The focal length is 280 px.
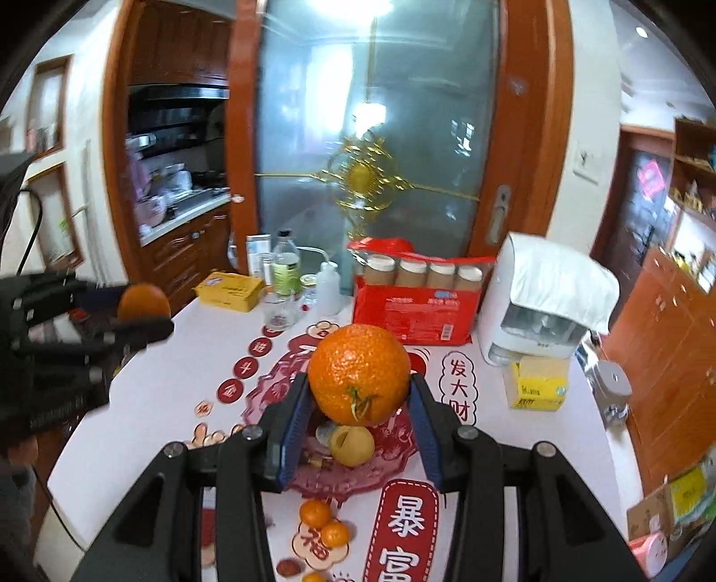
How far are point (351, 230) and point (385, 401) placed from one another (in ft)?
2.179

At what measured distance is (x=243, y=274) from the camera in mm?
815

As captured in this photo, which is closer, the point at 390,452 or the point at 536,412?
the point at 390,452

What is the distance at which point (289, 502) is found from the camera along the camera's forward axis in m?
0.325

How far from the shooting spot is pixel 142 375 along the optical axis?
0.466m

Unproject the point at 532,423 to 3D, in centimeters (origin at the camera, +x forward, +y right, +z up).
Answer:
(45.0, 36.3, -24.1)

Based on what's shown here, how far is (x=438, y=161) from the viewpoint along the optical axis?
1.842 feet

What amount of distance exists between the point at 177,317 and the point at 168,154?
67.78 inches

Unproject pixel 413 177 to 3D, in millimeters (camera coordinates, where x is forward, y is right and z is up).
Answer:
(599, 132, 316)

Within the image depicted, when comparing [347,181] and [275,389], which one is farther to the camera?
[347,181]

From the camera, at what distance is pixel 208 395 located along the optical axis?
1.522 feet

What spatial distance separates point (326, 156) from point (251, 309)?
44.6 cm

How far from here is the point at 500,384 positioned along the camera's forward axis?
0.540m

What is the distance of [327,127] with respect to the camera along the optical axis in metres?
0.569

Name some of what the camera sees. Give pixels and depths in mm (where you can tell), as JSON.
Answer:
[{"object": "clear bottle", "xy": [285, 267]}, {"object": "pink glass fruit bowl", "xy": [393, 451]}, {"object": "yellow tissue box", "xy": [537, 385], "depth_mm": 466}, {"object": "white table", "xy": [570, 431], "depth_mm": 420}, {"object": "white appliance", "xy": [532, 304], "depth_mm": 439}]

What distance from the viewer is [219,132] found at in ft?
5.833

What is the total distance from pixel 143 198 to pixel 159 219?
0.175 meters

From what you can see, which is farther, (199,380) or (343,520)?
(199,380)
